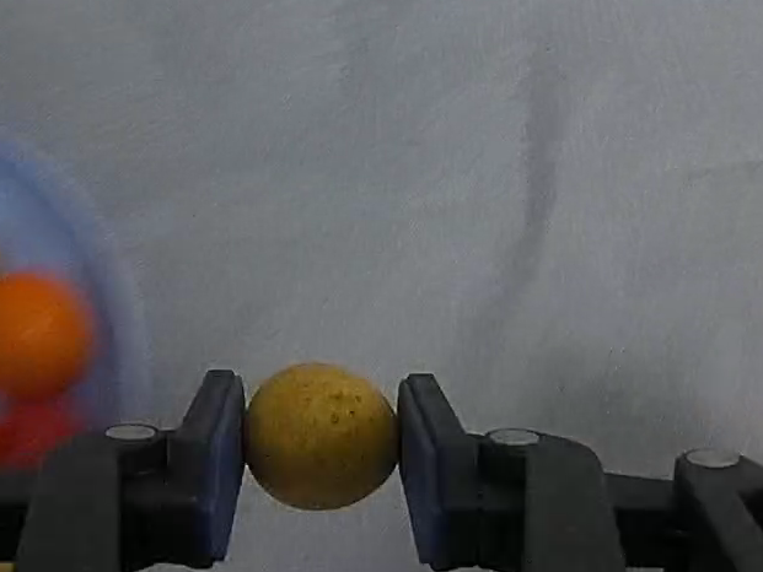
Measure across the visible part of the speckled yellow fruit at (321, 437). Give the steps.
Physical size ≈ 2.2 cm
Edge pixels: (321, 363), (321, 508)
Size in the image = 508 − 363 = 145 px
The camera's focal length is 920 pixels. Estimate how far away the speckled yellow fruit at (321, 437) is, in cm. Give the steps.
Distance from the camera = focal length × physical size ÷ size in the image = 920 × 2.2 ÷ 145 = 14.0 cm
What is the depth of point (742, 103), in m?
0.355
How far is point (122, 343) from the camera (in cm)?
25.3
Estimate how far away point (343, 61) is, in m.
0.344
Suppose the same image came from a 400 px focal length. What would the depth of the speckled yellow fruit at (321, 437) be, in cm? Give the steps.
Distance from the camera = focal length × physical size ÷ size in the image = 400 × 2.2 ÷ 145 = 6.1 cm
